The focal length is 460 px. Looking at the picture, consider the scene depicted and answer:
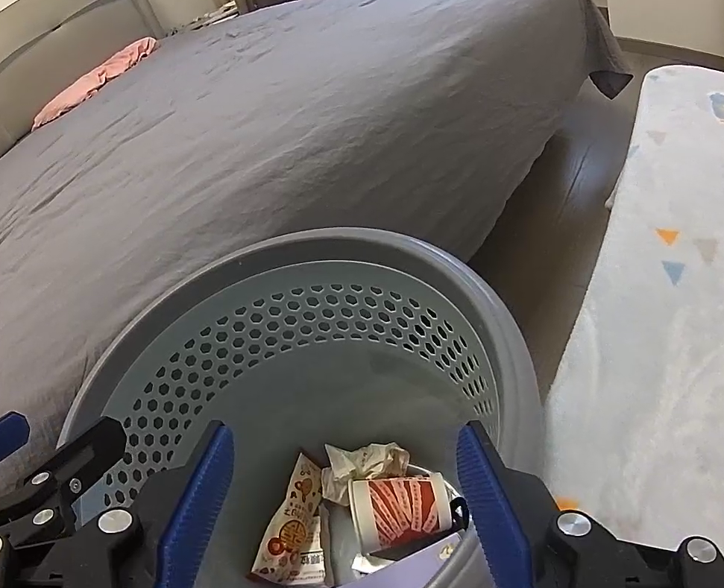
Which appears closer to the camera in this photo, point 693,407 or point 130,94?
point 693,407

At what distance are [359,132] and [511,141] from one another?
321mm

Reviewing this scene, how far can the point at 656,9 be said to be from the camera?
1.262m

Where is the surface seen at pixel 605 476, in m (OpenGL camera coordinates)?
(0.097, -0.070, -0.152)

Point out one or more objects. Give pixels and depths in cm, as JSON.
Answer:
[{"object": "snack wrapper", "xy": [294, 528], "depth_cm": 36.1}, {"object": "grey perforated basket", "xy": [343, 248], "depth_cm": 28.1}, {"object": "red-patterned paper cup", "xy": [403, 509], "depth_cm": 34.2}, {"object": "lilac box", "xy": [380, 587], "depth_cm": 30.0}, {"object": "grey cover", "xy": [231, 140], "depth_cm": 42.6}]

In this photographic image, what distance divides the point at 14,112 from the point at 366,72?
1940mm

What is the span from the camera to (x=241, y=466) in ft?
1.187

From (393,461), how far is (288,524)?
10.8 cm

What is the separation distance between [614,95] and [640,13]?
2.903 ft

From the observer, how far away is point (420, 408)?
35.3 centimetres

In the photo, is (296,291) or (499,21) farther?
(499,21)

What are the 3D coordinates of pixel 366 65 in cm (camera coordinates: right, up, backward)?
(0.7, 26.9, -49.1)

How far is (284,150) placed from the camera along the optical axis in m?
0.400

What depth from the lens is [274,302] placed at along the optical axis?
0.319m

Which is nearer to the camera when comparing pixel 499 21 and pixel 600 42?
pixel 499 21

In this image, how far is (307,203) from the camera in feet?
1.293

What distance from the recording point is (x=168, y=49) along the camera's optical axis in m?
1.490

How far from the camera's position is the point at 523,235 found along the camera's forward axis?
3.009 ft
